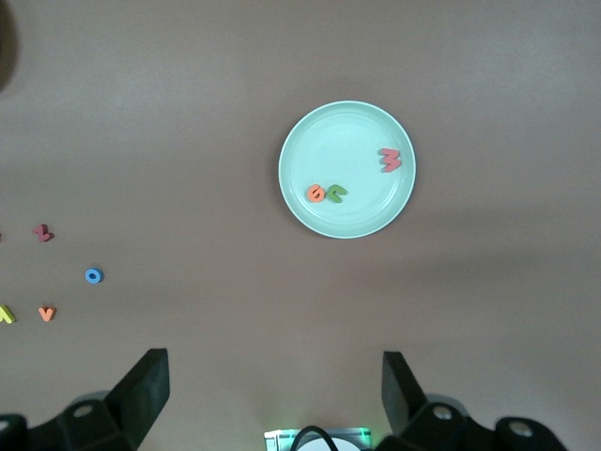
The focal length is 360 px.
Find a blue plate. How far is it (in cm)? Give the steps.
Pixel: (334, 145)
Edge pixels: (347, 101), (347, 238)
Size in the image = 238 − 101 = 137 px
True size ≈ 19.9 cm
Depth = focal length × true size / size in the image = 360 × 19.9 / 137 = 52.3 cm
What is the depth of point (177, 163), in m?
0.55
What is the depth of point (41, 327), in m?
0.63
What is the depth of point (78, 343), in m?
0.64
